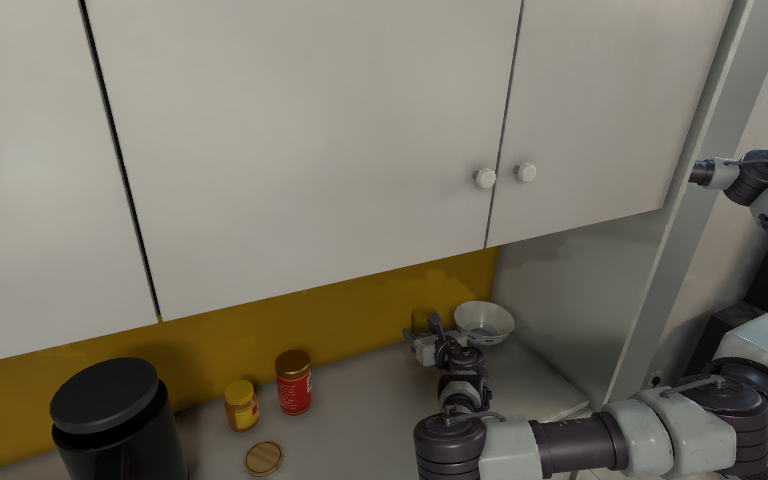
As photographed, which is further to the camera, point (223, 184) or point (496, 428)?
point (496, 428)

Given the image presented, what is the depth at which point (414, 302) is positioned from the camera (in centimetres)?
116.7

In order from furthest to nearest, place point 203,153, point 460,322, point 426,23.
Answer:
point 460,322
point 426,23
point 203,153

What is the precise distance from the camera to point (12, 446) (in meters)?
0.821

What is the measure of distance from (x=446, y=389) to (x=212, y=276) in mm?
464

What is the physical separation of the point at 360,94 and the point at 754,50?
5.800 ft

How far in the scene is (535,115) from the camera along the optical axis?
21.97 inches

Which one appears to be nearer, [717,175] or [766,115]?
[717,175]

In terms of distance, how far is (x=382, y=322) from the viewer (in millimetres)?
1142

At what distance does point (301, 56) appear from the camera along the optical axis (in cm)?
39.5

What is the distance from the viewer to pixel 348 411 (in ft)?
3.206

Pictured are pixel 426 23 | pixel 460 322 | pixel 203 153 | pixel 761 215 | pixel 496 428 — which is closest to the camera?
pixel 203 153

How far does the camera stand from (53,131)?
1.094 feet

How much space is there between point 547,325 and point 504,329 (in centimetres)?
13.4

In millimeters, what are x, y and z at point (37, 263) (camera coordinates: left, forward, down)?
(303, 365, 21)

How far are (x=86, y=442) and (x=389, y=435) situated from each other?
0.565 m

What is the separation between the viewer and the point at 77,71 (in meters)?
0.325

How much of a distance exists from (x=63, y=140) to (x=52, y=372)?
67.9cm

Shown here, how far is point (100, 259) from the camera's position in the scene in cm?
38.7

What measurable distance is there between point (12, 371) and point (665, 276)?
2.256 meters

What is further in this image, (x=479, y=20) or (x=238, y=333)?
(x=238, y=333)

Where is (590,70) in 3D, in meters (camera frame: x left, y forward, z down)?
(-0.282, 0.570, -0.231)

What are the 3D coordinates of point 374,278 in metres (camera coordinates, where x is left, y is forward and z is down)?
(0.024, 1.066, 0.098)
